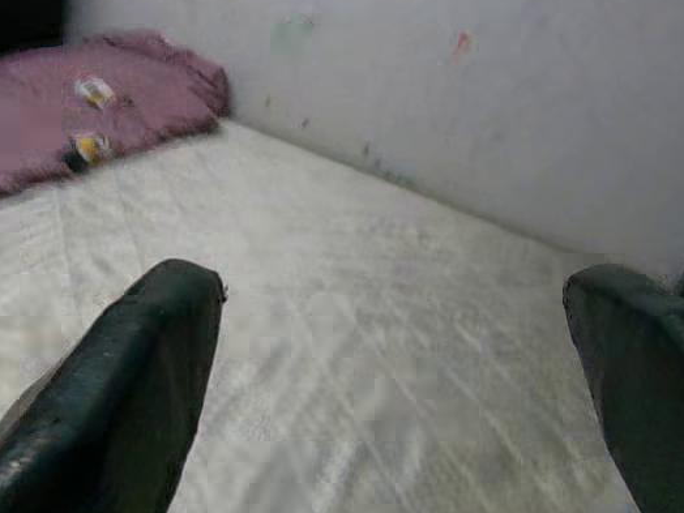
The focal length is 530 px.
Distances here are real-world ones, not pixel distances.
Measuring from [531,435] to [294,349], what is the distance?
0.33 metres

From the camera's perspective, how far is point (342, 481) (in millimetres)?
554

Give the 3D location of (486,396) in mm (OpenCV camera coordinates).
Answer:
(201, 194, 735)

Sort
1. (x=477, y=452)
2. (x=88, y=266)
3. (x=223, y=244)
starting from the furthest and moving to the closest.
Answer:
(x=223, y=244) → (x=88, y=266) → (x=477, y=452)

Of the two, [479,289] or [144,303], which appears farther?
[479,289]

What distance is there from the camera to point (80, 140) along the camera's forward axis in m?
0.99

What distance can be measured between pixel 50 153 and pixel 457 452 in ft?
2.74

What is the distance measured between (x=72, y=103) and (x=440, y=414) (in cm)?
102.9

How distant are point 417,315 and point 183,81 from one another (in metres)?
0.88

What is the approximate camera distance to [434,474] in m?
0.59

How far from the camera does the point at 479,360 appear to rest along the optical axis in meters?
0.80

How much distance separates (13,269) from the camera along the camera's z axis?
70.6 centimetres

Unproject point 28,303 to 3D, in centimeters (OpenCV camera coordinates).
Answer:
(-38.3, 5.7, 65.8)

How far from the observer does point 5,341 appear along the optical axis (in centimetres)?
59.9

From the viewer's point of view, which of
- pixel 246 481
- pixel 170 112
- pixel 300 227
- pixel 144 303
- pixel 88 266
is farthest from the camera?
pixel 170 112

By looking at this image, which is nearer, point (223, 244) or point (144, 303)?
point (144, 303)

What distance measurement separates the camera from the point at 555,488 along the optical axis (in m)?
0.63

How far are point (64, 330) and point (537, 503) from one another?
58.2cm

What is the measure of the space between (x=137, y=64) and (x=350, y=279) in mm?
876

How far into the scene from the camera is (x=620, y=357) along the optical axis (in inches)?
3.31

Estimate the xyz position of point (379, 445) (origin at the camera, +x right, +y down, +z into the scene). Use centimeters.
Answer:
(4.3, 21.6, 60.7)

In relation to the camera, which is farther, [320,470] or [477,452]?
[477,452]

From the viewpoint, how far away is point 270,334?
72.3 centimetres
